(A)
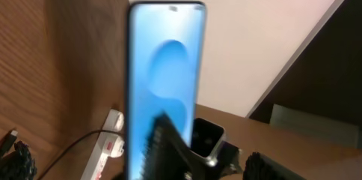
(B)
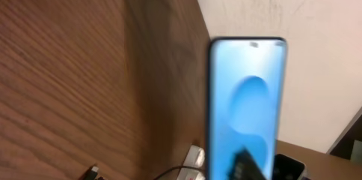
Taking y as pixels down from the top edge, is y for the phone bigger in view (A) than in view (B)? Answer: No
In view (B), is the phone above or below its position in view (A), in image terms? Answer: Below
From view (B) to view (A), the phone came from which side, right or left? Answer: Right
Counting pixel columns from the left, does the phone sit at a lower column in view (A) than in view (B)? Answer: Yes
